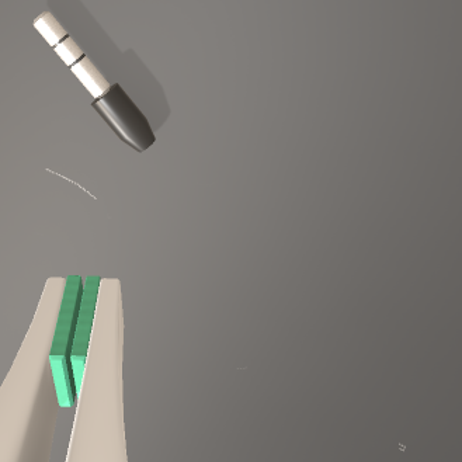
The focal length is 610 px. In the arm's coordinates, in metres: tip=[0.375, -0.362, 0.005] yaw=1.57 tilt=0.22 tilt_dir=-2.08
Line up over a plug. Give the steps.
Plug: pixel (107, 96)
Where the gripper would land: (189, 96)
Error right in the image ≈ -0.023 m
Error up in the image ≈ 0.003 m
Image right, in the arm's axes = (cos(yaw), sin(yaw)) = (cos(1.57), sin(1.57)) = (0.001, 1.000)
Image up, in the arm's axes = (-sin(yaw), cos(yaw)) = (-1.000, 0.001)
Move = error right * image right + error up * image up = -0.023 * (0.001, 1.000) + 0.003 * (-1.000, 0.001) = (-0.003, -0.023) m
Goal = tip + move = (0.375, -0.362) + (-0.003, -0.023) = (0.372, -0.385) m
Distance to move = sqrt((-0.003)^2 + (-0.023)^2) = 0.023 m
Already lined up (within 0.02 m)? 0.023 >= 0.02, so no
